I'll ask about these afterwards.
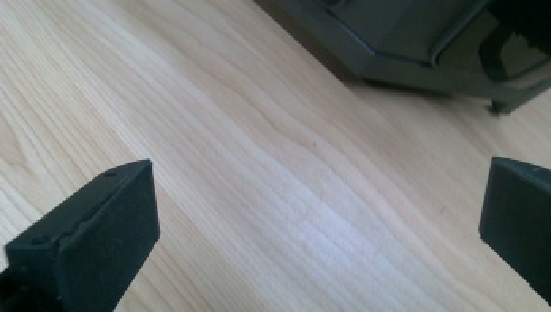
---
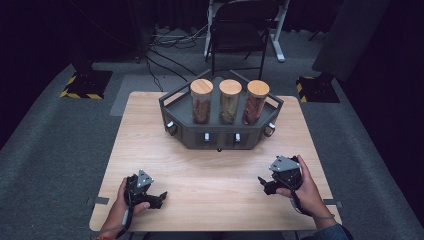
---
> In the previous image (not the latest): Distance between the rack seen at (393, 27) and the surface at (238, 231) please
Around 13.0 centimetres
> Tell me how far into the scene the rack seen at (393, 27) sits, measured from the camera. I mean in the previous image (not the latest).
Around 17.4 centimetres
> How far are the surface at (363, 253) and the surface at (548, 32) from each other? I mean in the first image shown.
Around 14.2 centimetres
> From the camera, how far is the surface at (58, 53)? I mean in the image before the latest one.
Around 18.0 centimetres
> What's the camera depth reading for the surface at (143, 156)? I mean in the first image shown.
Around 17.0 centimetres
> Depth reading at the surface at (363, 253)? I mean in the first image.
Around 18.1 centimetres
